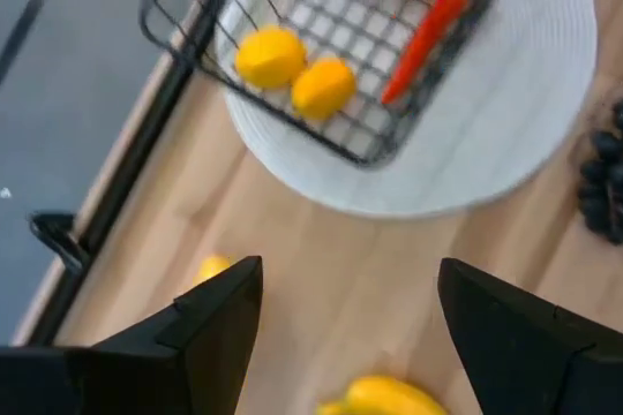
Q1. If a person looks straight into the lens, is the red chili near (418, 47) on their left side relative to the lemon near (271, 53)?
A1. yes

Q2. When the lemon near (271, 53) is pulled away from the red chili near (418, 47), which side of the lemon near (271, 53) goes last, left or right?
A2. right

